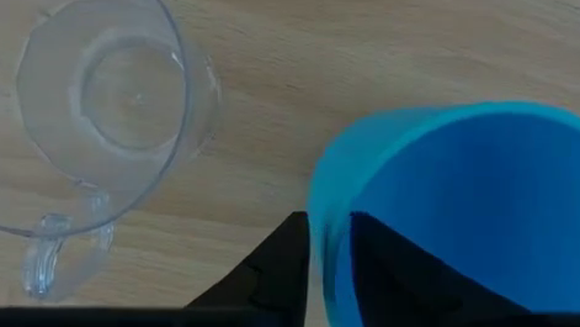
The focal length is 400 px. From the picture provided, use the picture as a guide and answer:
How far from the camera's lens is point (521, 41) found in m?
0.187

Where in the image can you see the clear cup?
(86,88)

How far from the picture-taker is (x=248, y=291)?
64 millimetres

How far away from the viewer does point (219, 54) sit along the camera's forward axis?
18.1cm

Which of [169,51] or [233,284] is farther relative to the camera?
[169,51]

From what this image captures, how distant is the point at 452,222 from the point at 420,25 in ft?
0.299

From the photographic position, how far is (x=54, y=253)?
7.48 inches

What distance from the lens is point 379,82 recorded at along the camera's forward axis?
0.187 metres

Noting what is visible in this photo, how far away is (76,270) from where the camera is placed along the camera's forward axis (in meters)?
0.192

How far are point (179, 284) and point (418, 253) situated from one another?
14.8 cm

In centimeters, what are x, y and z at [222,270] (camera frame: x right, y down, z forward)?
(-3.3, 5.2, 19.5)

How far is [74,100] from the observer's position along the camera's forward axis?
18.1 centimetres

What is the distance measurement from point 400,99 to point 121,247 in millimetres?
150

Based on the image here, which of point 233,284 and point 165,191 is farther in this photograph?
point 165,191

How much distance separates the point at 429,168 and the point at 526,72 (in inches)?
2.95

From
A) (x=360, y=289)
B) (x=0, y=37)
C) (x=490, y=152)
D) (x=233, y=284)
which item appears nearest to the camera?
(x=233, y=284)

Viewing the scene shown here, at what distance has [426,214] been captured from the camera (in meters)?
0.171

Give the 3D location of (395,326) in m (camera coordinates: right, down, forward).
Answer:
(0.019, 0.030, 0.072)
